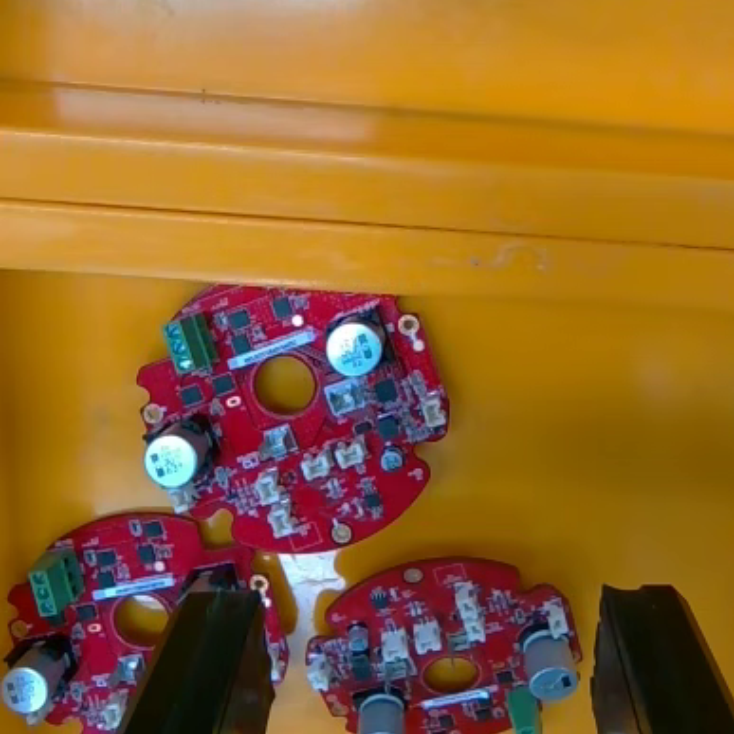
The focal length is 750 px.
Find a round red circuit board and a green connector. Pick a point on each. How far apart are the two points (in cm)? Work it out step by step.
Round red circuit board: pixel (403, 617), depth ~ 24.4 cm
Green connector: pixel (55, 579), depth ~ 24.1 cm
Difference across the image ~ 11.4 cm
Depth difference = 24.4 - 24.1 = 0.3 cm
Total distance = sqrt(difference across the image**2 + depth difference**2) = sqrt(11.4**2 + 0.3**2) = 11.4 cm
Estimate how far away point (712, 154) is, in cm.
18.9
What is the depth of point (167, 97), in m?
0.211
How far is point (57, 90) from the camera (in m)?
0.208
